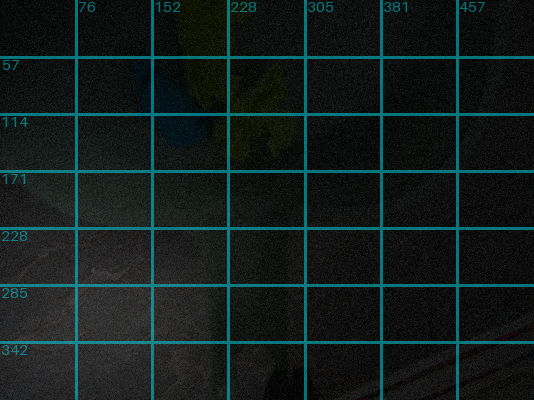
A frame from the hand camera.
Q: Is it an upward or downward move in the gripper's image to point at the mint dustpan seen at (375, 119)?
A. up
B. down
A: A. up
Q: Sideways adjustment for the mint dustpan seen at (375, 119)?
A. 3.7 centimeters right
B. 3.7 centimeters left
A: A. 3.7 centimeters right
